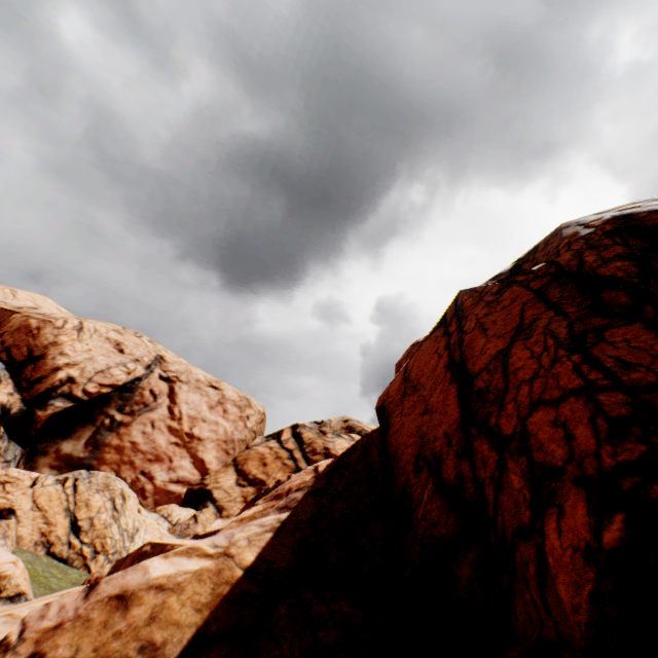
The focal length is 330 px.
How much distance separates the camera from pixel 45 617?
659 centimetres

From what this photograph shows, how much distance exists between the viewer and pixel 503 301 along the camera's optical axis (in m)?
9.98

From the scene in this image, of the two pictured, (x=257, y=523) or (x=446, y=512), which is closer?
(x=446, y=512)

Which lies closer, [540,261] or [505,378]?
[505,378]

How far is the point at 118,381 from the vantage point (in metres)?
32.2

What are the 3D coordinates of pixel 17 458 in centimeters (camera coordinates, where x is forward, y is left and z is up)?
(2612, 2470, -1025)

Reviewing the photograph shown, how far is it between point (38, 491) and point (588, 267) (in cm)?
2773

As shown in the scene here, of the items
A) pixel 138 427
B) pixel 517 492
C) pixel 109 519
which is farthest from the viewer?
pixel 138 427

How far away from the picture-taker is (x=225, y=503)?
30641mm

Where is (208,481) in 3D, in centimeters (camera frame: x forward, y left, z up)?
(3309, 1215, -1536)

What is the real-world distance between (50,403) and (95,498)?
1245 centimetres

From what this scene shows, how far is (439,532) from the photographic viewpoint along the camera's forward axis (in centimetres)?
818

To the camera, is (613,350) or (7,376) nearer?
(613,350)

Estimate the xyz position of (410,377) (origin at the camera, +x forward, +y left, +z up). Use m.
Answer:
(13.14, -3.26, -1.95)

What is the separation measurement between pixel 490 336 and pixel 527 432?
3.30m

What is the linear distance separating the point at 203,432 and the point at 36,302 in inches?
982

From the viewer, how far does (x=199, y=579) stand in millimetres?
7258

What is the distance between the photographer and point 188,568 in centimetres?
746

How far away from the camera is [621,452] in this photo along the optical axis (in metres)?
5.00

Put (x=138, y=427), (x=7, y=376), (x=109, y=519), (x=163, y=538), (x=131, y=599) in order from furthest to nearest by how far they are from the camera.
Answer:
1. (x=138, y=427)
2. (x=7, y=376)
3. (x=109, y=519)
4. (x=163, y=538)
5. (x=131, y=599)

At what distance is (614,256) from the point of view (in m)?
8.22

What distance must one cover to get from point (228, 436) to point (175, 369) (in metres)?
9.86

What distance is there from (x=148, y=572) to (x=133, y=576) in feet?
0.98
